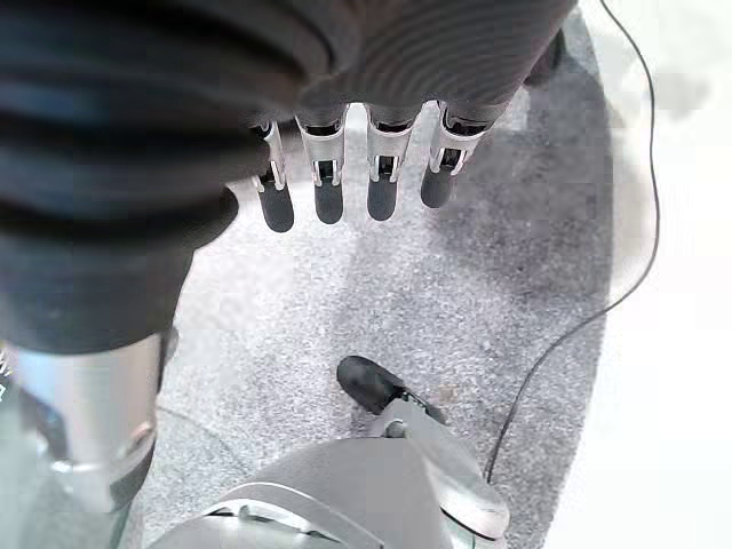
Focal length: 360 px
Quick one: depth of the spot at pixel [726, 112]? (in centimetres)

72.0 centimeters

What depth does the camera see the spot at pixel [613, 268] at? (in centimetres)

64.8 centimeters

How much is the distance from the spot at pixel [726, 112] to the spot at pixel [621, 511]? (in centimetres)

80.5 centimeters

How far apart are the spot at pixel [374, 109] and the spot at pixel [613, 268] in real space, point to point? (in centimetres)

71.1 centimeters

Depth of the spot at pixel [482, 22] from the viewer? (in centimetres)

7.0 centimeters

The spot at pixel [482, 22] to the spot at pixel [118, 418], how far? (in centimetres)

10.4 centimeters

I'd like the distance from the camera to the spot at pixel [118, 418]. (in centimetres)

7.0 centimeters

please estimate depth for the spot at pixel [374, 109]
(in centimetres)

10.8 centimeters

